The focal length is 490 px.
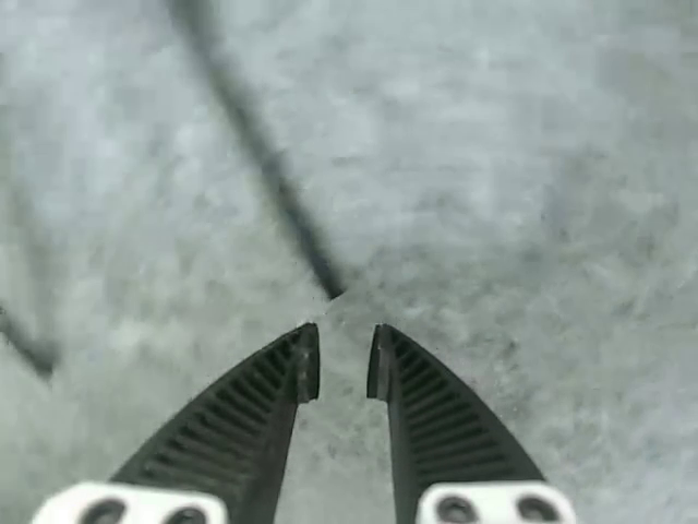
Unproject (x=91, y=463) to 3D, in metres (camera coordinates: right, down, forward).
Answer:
(-0.078, 0.058, 0.143)

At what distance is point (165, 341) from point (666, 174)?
0.445 ft

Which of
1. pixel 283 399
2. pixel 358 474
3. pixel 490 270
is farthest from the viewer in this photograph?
pixel 358 474

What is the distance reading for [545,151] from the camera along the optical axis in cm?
11.9

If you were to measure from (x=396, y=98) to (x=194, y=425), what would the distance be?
0.080m

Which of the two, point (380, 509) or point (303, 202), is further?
point (380, 509)

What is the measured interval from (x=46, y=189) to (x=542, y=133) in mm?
117

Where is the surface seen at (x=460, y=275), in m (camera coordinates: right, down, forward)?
(0.027, 0.003, 0.130)

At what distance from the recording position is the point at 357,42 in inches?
4.22

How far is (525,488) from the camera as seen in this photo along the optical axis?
0.248 ft

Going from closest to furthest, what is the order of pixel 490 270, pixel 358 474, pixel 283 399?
1. pixel 283 399
2. pixel 490 270
3. pixel 358 474

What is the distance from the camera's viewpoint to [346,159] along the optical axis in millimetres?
116

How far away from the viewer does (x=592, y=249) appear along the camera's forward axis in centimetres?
13.0

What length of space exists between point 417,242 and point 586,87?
0.053 meters

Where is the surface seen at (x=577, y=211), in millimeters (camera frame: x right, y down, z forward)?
(55, -13, 125)

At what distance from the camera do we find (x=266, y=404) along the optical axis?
97 mm

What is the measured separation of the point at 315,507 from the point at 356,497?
13 millimetres

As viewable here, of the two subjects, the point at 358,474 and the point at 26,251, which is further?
the point at 358,474

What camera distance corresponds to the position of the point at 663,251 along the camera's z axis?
0.132 meters

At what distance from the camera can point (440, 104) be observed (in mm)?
113

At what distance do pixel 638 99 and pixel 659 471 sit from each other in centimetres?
12.1

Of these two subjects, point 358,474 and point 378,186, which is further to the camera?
point 358,474

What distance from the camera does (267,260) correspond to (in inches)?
4.90
